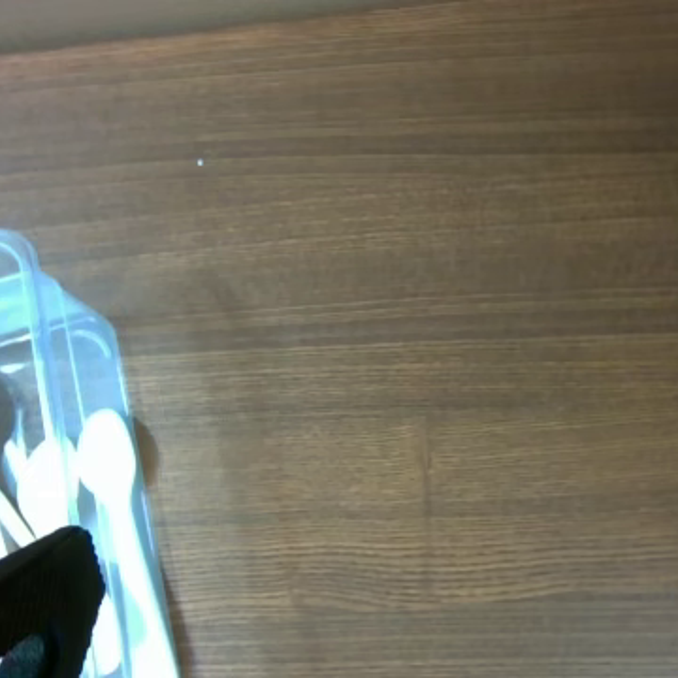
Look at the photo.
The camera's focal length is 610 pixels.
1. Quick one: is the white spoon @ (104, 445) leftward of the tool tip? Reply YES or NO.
YES
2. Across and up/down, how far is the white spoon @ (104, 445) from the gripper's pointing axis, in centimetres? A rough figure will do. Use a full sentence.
It's 16 cm left and 13 cm down in the gripper's frame.
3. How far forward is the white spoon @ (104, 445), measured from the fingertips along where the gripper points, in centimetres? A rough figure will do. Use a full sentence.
Projected onto the approach axis, the distance from the fingertips to the white spoon @ (104, 445) comes to 21 cm.
